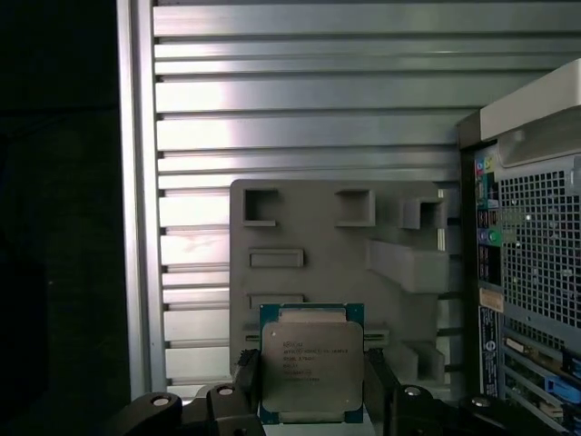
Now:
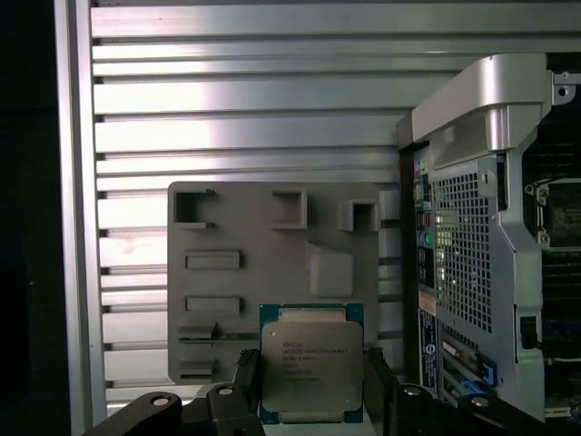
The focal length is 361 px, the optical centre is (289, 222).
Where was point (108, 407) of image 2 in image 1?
hidden
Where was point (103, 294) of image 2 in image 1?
[165, 292]
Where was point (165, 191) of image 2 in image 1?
[227, 189]
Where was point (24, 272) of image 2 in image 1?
[44, 272]
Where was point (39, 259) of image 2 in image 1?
[58, 258]
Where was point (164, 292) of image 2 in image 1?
[226, 289]
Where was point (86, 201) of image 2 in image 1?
[147, 199]
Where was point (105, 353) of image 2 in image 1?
[166, 351]
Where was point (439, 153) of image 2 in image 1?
[508, 151]
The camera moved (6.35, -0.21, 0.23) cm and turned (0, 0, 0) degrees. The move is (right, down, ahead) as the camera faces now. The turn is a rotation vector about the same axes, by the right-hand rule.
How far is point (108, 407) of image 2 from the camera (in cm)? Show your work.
In image 1: hidden, so can't triangulate
Depth ≈ 37.3 cm
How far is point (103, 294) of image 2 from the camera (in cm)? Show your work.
In image 1: (165, 292)
Lens distortion: small
With the camera's turn undone = (165, 292) rotated by (0, 0, 0) degrees = (165, 292)
Parallax in x = 165 - 103 = 62 px
Pixels from centre = 165 - 289 = -124 px
Depth = (focal length * move right - pixels from centre * move ahead) / parallax = (361 * 6.35 - (-124) * 0.23) / 62 = (2292.35 - (-28.52)) / 62 = 2320.87 / 62 = 37.4 cm
